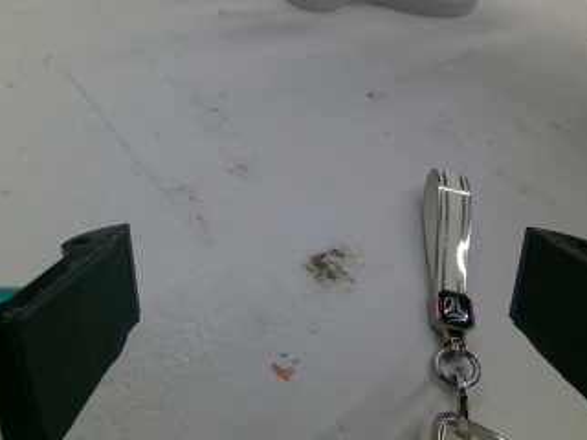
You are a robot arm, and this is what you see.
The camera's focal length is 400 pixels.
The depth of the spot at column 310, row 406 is 14.5 centimetres.
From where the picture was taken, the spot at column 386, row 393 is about 15.3 centimetres away.
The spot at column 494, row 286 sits 19.5 centimetres from the camera.
